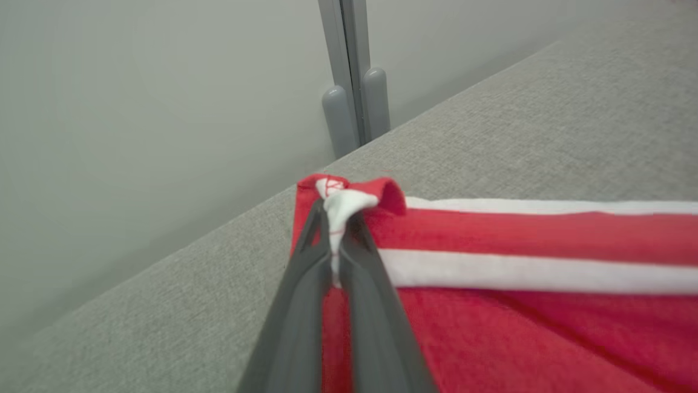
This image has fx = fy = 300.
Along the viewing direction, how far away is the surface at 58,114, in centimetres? 27.5 centimetres
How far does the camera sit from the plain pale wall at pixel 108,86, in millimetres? 281 millimetres
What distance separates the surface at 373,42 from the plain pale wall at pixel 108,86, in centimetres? 31.5 centimetres
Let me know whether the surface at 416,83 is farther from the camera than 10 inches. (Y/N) Y
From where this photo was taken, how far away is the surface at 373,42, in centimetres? 39.7 centimetres
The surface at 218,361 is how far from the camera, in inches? 4.4 inches
